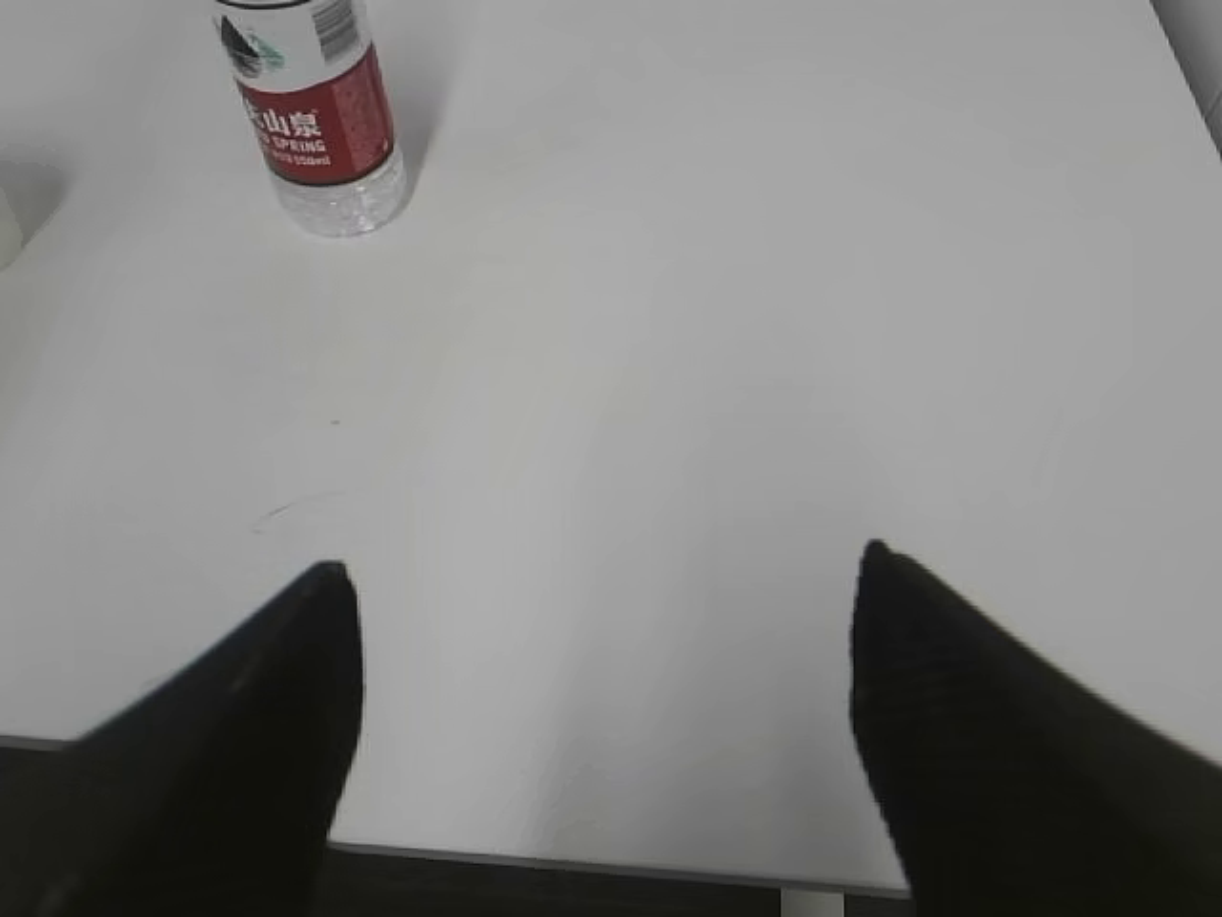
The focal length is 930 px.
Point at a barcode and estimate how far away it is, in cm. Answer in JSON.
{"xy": [337, 27], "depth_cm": 38.2}
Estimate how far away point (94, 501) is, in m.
0.380
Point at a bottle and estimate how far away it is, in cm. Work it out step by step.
Pixel: (302, 56)
Endpoints: (254, 125), (384, 92)
Span in the image = √((384 - 254)² + (125 - 92)²) = 134 px
Real span ≈ 5.8 cm
Distance = focal length × real span / span in the image = 930 × 5.8 / 134 = 40.3 cm
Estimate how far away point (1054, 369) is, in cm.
40.8
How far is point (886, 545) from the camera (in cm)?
36.1
